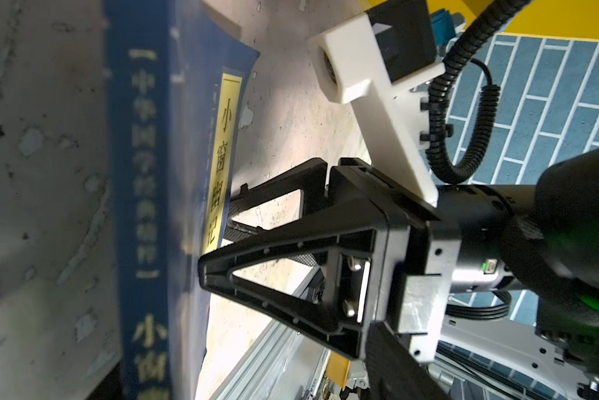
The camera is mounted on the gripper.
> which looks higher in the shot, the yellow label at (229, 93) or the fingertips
The yellow label at (229, 93)
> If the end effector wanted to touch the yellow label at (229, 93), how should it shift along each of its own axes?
Left 1.6 cm; up 5.1 cm; forward 8.9 cm
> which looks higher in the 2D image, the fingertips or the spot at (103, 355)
The fingertips
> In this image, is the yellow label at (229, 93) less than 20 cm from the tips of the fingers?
Yes
